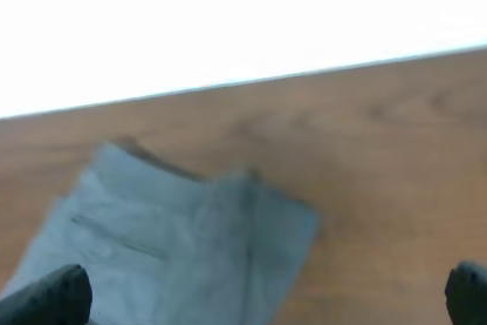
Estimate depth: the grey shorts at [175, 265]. Roughly 0.368 m
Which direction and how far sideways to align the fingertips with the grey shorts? Left by 0.091 m
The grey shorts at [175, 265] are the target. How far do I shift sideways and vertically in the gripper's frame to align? Left by 0.091 m / down by 0.191 m
